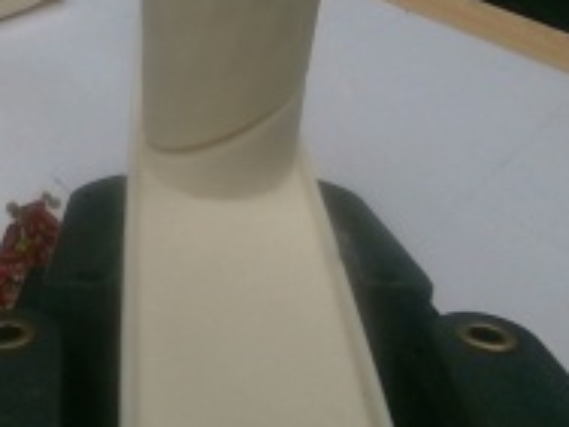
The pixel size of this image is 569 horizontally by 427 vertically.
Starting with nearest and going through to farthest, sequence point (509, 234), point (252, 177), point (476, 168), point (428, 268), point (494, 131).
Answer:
point (252, 177) → point (428, 268) → point (509, 234) → point (476, 168) → point (494, 131)

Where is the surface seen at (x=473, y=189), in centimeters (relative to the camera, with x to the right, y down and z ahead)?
(8.9, -1.2, 34.0)

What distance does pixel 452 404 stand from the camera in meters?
0.07

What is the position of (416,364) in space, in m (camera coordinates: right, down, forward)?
(0.014, 0.017, 0.078)

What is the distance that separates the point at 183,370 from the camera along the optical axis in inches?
2.97

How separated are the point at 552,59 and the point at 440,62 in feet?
0.33

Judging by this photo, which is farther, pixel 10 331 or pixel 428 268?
pixel 428 268

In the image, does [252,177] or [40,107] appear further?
[40,107]

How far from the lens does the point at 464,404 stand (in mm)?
67

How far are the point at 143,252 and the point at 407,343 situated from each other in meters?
0.03

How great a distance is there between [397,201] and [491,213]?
0.141 feet

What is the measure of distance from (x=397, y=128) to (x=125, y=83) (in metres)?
0.15

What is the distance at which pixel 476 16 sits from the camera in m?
0.52

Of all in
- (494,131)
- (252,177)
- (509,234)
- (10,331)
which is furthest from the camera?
(494,131)

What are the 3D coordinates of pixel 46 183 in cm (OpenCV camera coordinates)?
(-11.1, -1.4, 29.4)

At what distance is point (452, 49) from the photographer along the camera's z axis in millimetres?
442

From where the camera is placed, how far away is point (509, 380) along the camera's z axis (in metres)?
0.07

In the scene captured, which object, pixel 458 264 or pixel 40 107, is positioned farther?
pixel 40 107

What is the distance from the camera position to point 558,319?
28.7 centimetres

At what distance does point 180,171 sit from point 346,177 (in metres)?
0.24

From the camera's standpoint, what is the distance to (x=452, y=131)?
0.37 metres

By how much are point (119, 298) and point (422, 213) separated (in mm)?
255

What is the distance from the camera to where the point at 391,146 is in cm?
35.5
